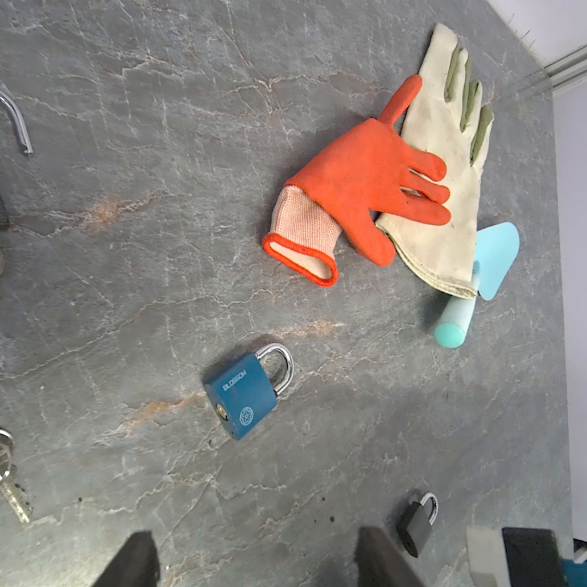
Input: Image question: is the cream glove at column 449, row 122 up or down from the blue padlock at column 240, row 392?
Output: up
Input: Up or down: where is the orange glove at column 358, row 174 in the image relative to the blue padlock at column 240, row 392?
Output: up
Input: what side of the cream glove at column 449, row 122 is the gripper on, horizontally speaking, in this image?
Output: left
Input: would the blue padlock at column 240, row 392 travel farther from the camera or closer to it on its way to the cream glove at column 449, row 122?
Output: farther
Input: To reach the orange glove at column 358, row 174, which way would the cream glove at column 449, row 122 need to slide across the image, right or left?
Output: left
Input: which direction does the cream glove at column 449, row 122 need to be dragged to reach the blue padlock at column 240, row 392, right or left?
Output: left
